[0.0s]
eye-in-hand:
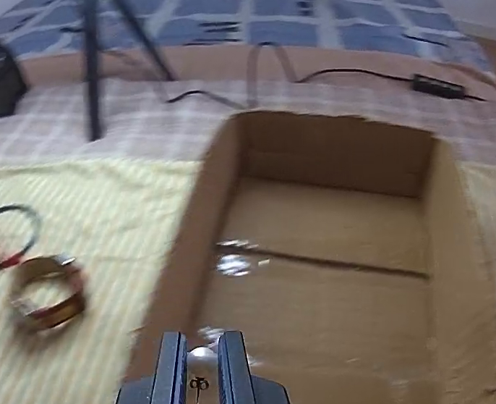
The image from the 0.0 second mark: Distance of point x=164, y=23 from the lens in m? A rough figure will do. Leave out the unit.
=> 0.70
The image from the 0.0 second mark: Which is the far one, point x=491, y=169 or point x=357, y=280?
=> point x=491, y=169
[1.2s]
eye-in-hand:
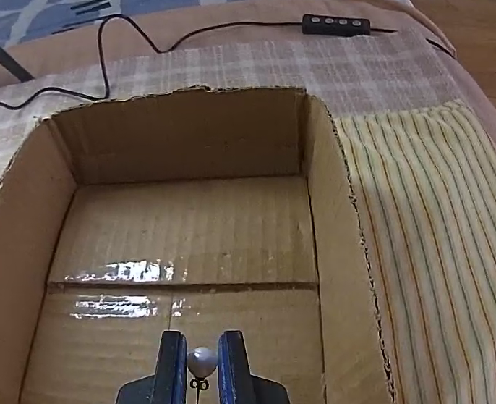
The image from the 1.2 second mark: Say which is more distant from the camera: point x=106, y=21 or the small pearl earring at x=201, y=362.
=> point x=106, y=21
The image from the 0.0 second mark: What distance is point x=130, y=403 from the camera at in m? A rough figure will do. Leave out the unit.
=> 0.08
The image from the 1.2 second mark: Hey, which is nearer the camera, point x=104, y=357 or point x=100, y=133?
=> point x=104, y=357
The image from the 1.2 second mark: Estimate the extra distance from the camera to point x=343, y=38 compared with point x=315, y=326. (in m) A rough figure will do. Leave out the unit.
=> 0.19
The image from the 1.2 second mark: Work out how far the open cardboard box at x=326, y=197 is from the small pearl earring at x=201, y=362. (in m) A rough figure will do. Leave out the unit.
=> 0.13
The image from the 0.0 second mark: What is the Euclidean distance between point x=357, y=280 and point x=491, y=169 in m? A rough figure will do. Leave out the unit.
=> 0.20
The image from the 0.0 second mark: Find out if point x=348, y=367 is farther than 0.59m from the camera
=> No.
